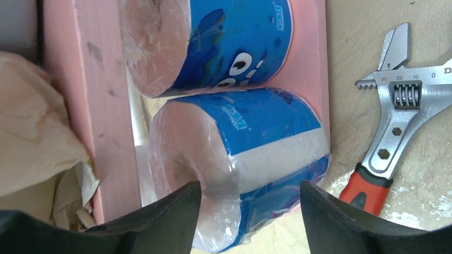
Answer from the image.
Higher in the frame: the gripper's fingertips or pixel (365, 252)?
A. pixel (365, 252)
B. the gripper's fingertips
B. the gripper's fingertips

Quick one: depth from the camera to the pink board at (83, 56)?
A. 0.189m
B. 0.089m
B. 0.089m

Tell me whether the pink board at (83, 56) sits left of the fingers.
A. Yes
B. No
A. Yes

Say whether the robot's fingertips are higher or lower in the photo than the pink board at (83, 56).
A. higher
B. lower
B. lower

